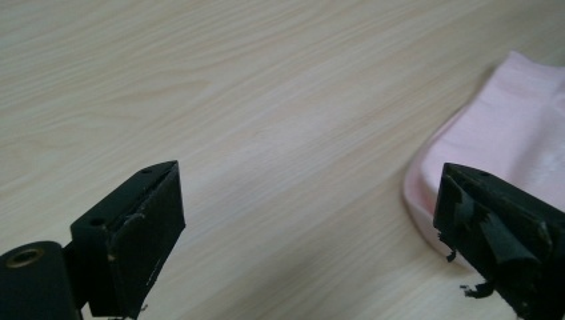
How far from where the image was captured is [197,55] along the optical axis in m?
0.23

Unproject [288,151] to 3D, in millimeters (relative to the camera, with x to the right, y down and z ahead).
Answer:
(4, -6, 191)

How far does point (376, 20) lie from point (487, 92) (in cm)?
10.9

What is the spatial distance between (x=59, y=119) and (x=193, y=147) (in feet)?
0.32

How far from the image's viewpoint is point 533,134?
0.639ft

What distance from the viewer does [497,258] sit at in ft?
0.23

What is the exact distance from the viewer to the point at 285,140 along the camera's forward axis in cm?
19.5

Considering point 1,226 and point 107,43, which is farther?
point 107,43

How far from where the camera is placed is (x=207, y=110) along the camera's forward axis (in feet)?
0.67

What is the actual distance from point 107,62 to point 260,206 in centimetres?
16.6

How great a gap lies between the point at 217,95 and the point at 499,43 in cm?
24.3

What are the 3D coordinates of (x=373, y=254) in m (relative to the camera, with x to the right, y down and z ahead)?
(0.052, 0.053, 0.163)

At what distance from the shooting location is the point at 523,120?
19.9 centimetres

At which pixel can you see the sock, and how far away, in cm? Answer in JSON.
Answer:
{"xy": [507, 126], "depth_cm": 19.6}

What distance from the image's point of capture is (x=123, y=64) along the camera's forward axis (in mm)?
220

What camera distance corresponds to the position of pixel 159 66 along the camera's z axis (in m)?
0.22

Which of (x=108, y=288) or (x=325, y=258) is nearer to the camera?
(x=108, y=288)

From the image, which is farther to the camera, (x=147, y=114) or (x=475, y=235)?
(x=147, y=114)
